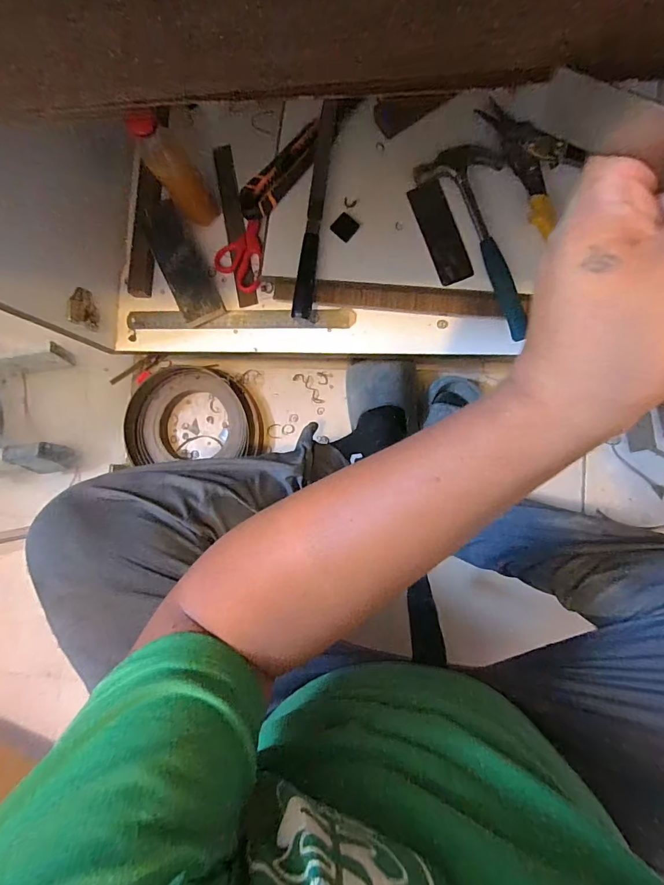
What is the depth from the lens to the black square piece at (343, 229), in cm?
54.6
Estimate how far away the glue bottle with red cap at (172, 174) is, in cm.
52.3
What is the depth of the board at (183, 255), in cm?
60.1
